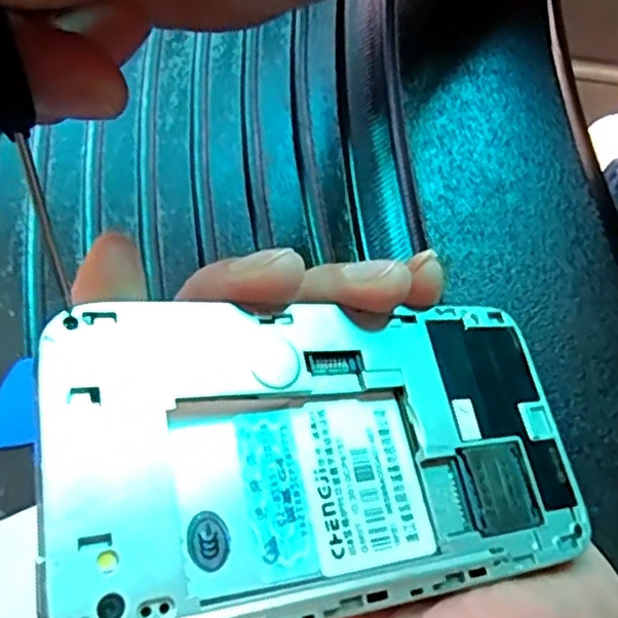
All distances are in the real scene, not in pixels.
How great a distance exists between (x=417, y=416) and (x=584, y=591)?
0.167 feet

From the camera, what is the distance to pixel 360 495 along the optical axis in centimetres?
15.1

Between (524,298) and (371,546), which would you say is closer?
(371,546)

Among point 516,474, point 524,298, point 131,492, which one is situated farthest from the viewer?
point 524,298

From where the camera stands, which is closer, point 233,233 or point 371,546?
point 371,546

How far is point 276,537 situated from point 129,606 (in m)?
0.030

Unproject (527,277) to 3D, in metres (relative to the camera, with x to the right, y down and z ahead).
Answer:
(0.082, -0.012, 0.269)

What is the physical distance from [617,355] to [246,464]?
168mm

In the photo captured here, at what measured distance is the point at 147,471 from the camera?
13.1 centimetres

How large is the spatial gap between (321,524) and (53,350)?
0.197ft

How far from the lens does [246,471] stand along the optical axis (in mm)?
143

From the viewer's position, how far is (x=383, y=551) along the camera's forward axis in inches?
5.82

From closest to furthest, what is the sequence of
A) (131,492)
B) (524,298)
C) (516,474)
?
(131,492)
(516,474)
(524,298)

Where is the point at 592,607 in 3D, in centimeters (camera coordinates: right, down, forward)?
(6.0, 6.2, 15.6)

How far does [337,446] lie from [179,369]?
0.037 metres

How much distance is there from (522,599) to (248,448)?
0.205 ft

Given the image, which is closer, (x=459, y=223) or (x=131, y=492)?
(x=131, y=492)

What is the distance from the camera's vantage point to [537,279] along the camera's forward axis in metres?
0.269

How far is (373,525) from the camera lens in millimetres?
150

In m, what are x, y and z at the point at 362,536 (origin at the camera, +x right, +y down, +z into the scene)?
(0.011, 0.044, 0.147)

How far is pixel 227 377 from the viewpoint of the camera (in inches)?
5.70

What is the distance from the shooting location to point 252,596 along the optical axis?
132 mm

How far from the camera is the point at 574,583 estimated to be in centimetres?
15.9
